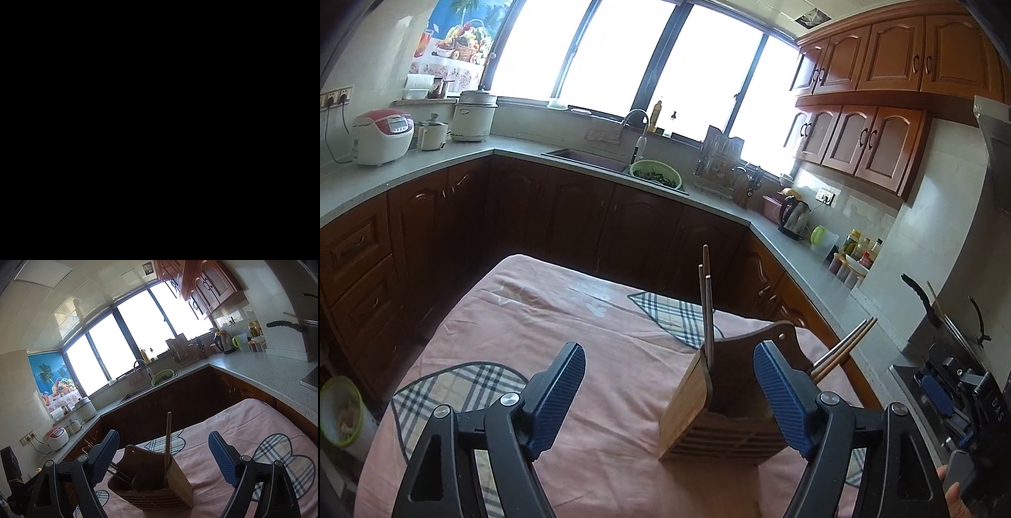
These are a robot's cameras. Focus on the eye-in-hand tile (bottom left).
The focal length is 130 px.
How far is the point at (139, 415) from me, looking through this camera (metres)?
1.463 metres

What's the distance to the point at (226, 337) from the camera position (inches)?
46.2 inches

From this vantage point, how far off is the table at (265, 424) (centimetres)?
28.3 centimetres

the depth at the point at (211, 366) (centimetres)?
115.9 centimetres

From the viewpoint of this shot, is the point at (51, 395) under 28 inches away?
no

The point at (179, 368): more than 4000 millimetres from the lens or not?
no

